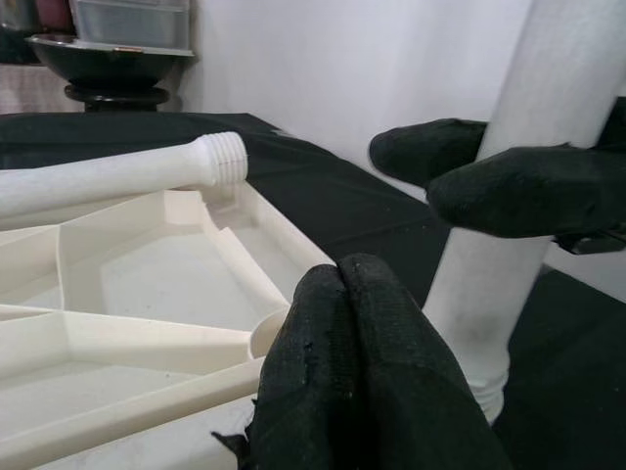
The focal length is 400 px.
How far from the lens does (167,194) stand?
34.1 cm

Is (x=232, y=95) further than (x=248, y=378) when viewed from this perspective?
Yes

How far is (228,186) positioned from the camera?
0.37m

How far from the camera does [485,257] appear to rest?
0.518ft

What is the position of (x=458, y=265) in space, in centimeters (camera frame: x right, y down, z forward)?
(5.9, 1.4, 16.8)

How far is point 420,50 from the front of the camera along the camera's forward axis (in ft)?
1.63

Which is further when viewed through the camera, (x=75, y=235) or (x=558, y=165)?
(x=75, y=235)

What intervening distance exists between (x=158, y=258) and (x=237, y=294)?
70 mm

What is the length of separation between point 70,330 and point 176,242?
129mm

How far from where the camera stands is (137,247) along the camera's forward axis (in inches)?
11.89

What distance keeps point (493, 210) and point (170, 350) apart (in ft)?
0.56

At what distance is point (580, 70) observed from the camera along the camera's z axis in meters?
0.13

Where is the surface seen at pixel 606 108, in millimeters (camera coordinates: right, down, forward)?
(96, -41, 131)

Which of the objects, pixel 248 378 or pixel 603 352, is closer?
pixel 248 378

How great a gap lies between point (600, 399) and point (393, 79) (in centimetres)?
43.0

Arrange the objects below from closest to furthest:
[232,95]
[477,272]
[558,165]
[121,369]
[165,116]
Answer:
[558,165], [477,272], [121,369], [165,116], [232,95]

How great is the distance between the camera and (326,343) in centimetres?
6.4

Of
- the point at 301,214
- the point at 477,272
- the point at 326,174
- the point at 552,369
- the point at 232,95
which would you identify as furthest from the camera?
the point at 232,95

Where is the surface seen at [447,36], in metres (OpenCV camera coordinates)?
(0.151, -0.231, 0.464)

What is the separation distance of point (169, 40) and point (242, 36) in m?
0.21

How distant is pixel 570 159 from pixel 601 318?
0.962 feet

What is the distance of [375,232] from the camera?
42.3 centimetres

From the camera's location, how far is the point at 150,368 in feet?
0.69
